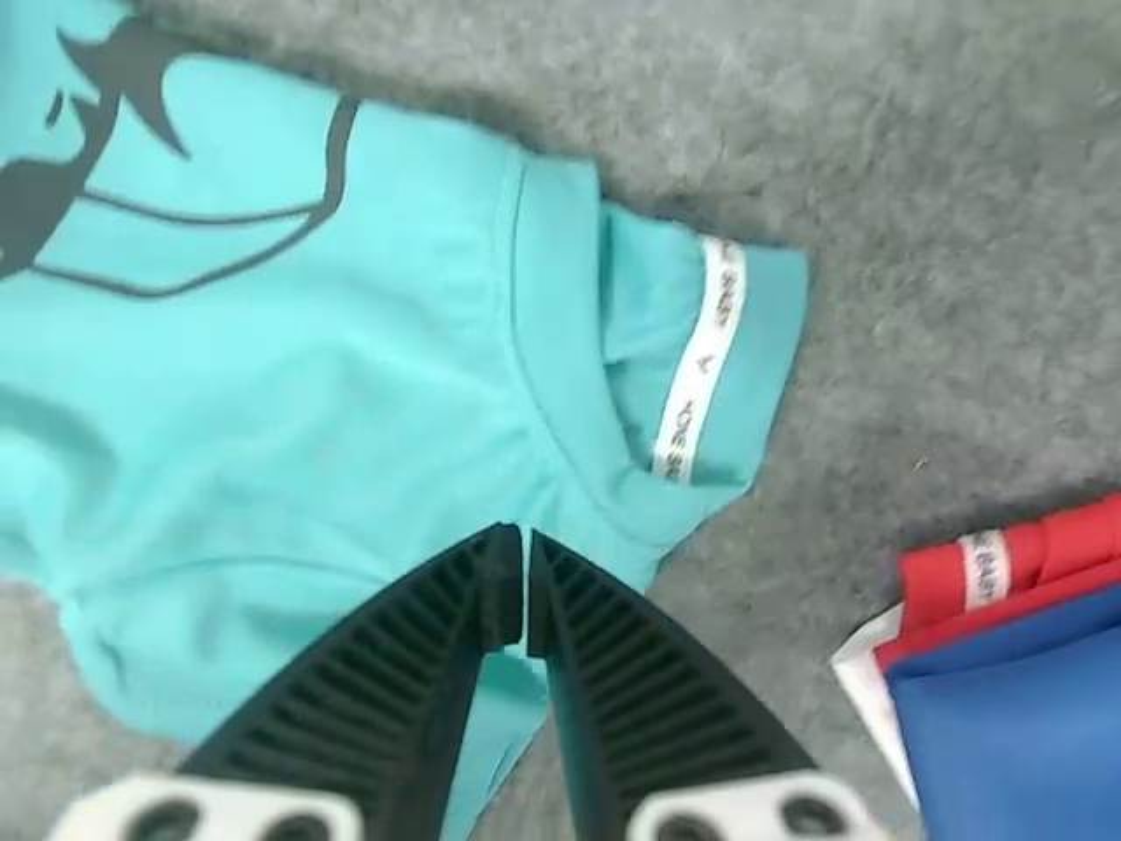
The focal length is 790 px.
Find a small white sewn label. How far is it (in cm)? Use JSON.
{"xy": [726, 261], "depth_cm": 18.2}
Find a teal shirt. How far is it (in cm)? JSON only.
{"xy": [324, 333], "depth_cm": 19.0}
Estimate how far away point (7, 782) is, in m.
0.244
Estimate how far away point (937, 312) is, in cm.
20.7
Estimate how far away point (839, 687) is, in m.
0.245
